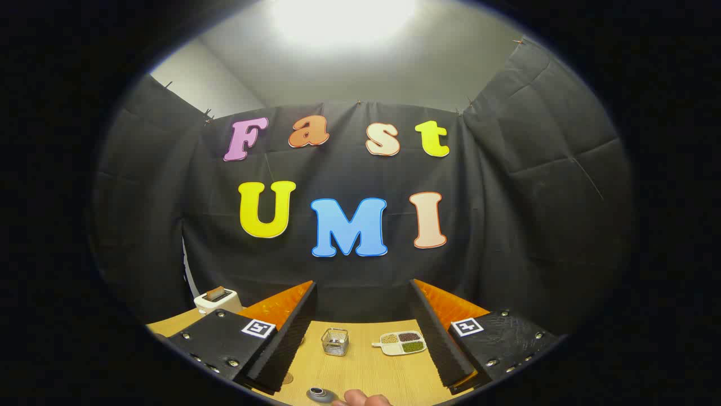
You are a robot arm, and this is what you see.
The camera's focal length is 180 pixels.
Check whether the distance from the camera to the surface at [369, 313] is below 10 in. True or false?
false
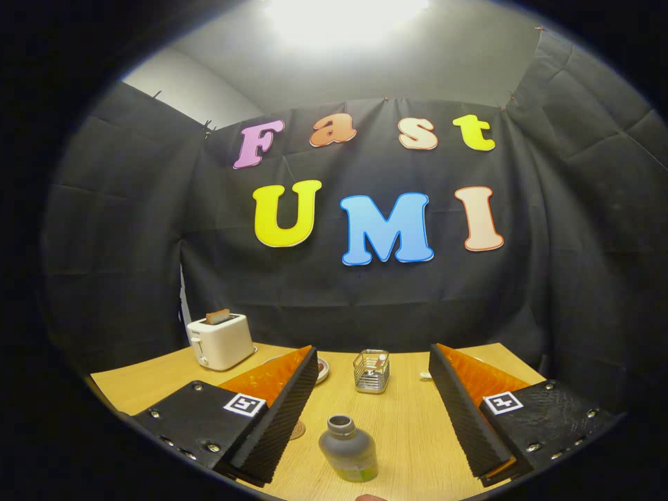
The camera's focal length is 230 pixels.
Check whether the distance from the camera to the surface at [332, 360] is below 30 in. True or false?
true
